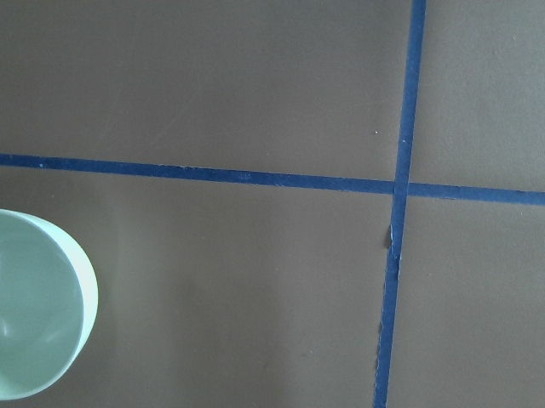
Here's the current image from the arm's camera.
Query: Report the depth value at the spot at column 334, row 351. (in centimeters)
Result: The spot at column 334, row 351 has a depth from the camera of 31.1 cm.
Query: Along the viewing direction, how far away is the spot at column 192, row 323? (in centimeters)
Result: The camera sees the spot at column 192, row 323 at a depth of 31.8 cm.
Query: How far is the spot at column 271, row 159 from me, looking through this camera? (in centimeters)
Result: The depth of the spot at column 271, row 159 is 30.5 cm.
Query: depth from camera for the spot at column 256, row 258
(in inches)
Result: The spot at column 256, row 258 lies at roughly 12.2 in from the camera.
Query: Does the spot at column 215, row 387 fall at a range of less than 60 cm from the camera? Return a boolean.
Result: true
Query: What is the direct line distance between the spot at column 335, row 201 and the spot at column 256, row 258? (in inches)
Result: A straight line from the spot at column 335, row 201 to the spot at column 256, row 258 would be 3.0 in long.
